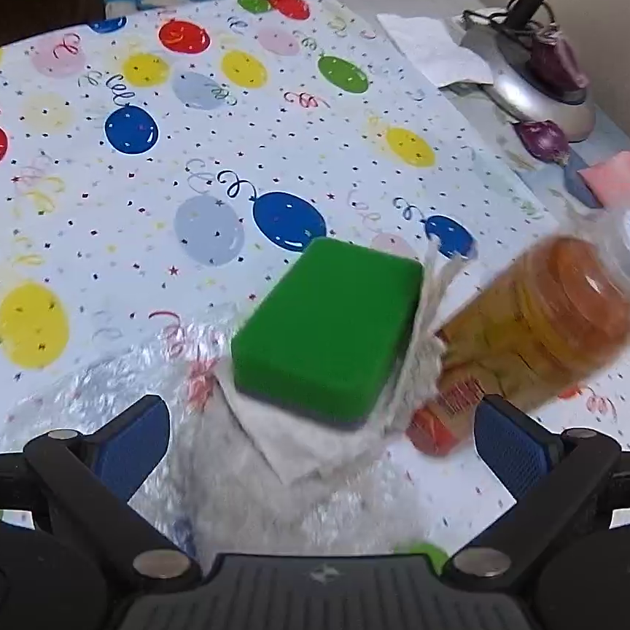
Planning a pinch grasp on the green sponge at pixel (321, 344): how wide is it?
It measures about 72 mm.
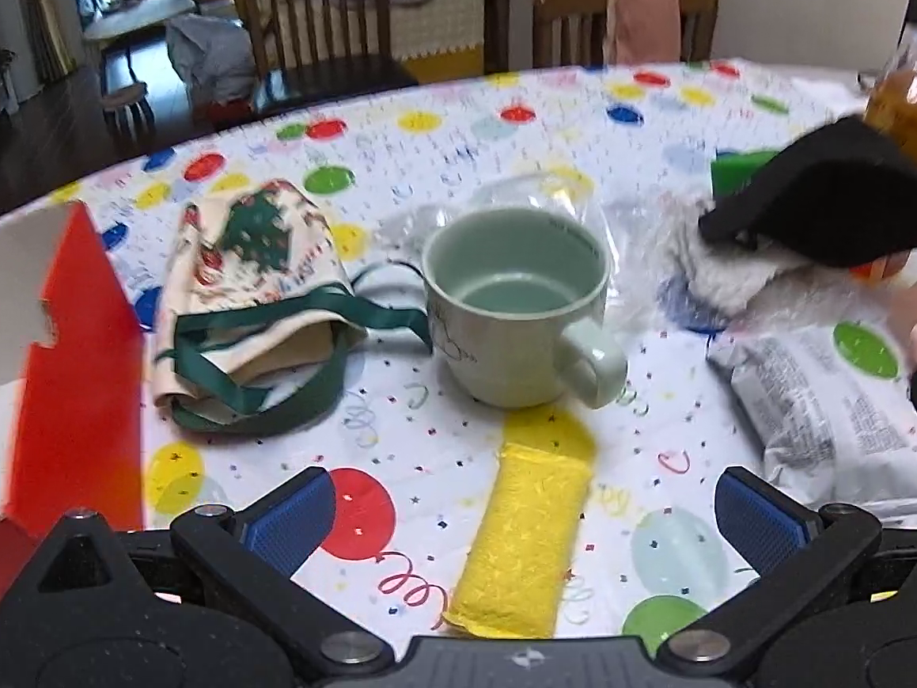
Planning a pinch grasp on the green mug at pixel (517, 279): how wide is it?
It measures about 78 mm.
